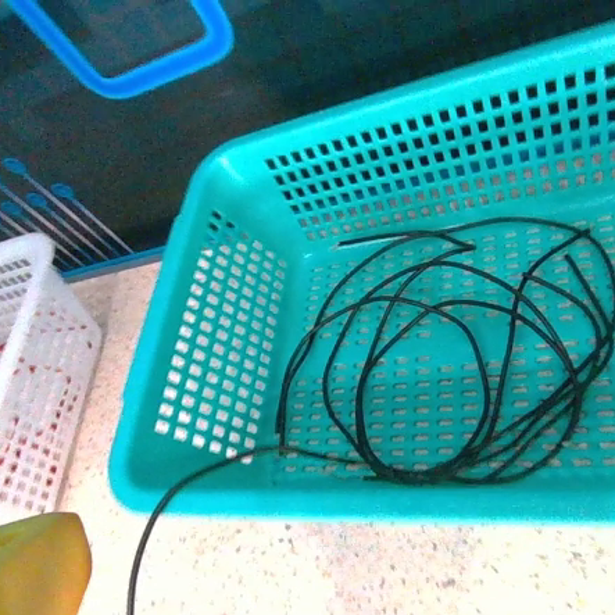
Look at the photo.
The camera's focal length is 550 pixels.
1. Where in the image can you see a teal basket? Don't guess: give "null" if it isn't shown.
(236, 349)
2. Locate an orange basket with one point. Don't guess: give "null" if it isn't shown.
null
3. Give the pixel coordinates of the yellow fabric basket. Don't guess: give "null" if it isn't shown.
null
